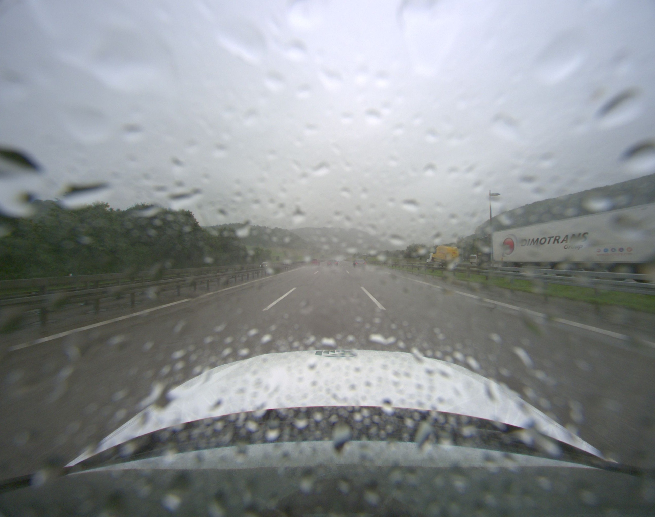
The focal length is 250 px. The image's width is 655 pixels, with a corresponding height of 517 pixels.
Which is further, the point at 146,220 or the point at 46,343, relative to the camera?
the point at 146,220

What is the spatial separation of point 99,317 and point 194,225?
168ft

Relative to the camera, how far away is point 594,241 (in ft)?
48.4

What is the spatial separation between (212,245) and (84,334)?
63245mm

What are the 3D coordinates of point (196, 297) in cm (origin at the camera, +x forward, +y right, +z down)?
(1010, -560, 166)

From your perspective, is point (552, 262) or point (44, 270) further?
point (44, 270)

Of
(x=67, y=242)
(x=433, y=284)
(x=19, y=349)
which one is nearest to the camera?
(x=19, y=349)

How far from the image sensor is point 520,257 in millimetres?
20851

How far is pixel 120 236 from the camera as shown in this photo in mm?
39285

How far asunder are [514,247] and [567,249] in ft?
16.5

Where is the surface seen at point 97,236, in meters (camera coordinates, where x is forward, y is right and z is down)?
(31.53, -30.14, -2.63)

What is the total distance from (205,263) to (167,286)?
168 ft

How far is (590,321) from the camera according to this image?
547 cm

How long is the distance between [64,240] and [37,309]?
3156cm

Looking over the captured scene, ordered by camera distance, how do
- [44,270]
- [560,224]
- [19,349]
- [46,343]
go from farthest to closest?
[44,270], [560,224], [46,343], [19,349]

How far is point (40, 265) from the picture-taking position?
25.4 metres

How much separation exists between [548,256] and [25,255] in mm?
46669

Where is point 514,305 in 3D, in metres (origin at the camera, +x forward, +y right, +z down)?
(7.42, 5.52, 1.44)

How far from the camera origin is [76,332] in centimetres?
534

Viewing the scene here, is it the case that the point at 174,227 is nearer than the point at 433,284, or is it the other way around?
the point at 433,284

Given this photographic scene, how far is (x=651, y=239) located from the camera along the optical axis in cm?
1209

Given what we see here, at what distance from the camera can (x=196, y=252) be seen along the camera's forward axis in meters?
51.5

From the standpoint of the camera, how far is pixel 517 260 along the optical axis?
69.4 feet
